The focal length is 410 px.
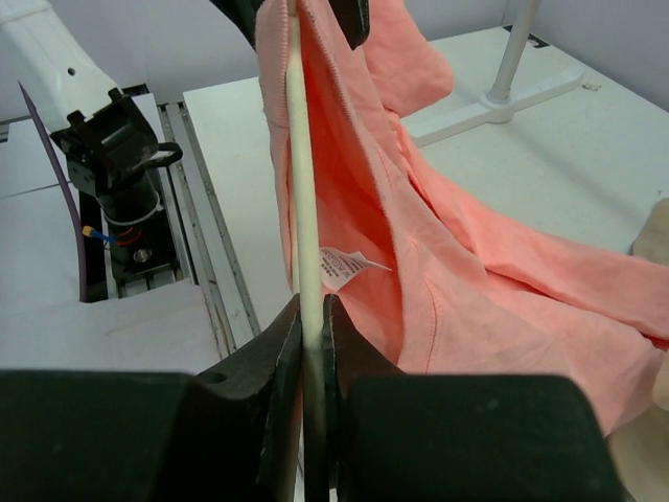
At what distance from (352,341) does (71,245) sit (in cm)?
50.1

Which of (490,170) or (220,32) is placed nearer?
(490,170)

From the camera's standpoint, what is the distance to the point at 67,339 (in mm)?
402

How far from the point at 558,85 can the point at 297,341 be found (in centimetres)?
74.4

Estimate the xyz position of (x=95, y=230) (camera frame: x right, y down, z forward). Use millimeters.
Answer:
(-289, -32, 491)

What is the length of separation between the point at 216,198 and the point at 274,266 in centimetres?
14.8

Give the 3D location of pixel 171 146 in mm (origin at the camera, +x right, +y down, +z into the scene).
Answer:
(-196, -133, 491)

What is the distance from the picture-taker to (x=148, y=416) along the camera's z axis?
1.36 inches

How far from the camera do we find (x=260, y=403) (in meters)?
0.07

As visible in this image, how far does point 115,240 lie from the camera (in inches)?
17.55

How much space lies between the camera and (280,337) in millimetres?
101

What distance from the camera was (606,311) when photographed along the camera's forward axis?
0.32 metres

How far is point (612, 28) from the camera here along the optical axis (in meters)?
0.69

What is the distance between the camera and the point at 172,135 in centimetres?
64.1

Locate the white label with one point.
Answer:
(340, 265)

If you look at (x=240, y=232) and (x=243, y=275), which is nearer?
(x=243, y=275)

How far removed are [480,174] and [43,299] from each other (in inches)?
21.45

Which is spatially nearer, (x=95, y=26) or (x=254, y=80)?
(x=95, y=26)
